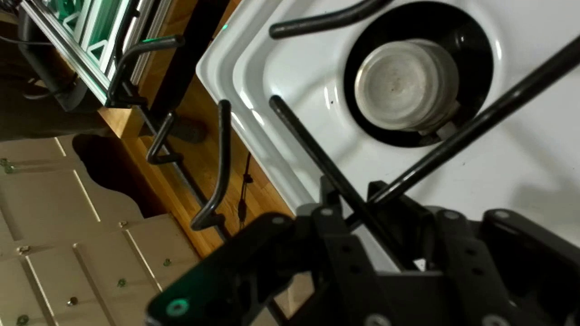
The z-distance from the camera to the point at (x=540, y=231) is 4.4 inches.
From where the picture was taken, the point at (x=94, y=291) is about 51.6 inches away.
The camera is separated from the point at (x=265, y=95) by 11.9 inches.
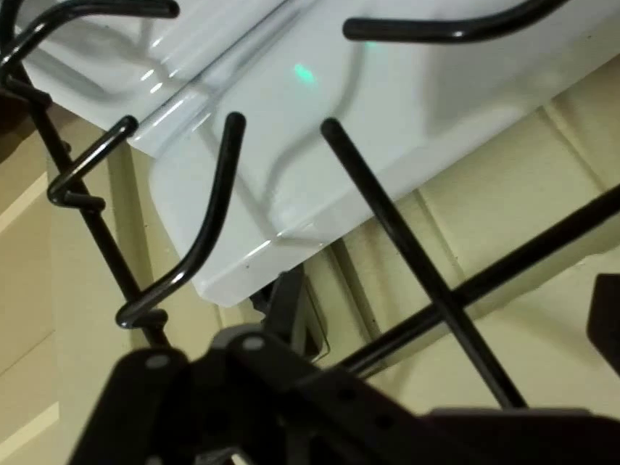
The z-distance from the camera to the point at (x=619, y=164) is 9.9 inches.
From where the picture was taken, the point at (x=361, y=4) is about 10.7 inches away.
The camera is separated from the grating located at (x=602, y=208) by 5.6 inches.
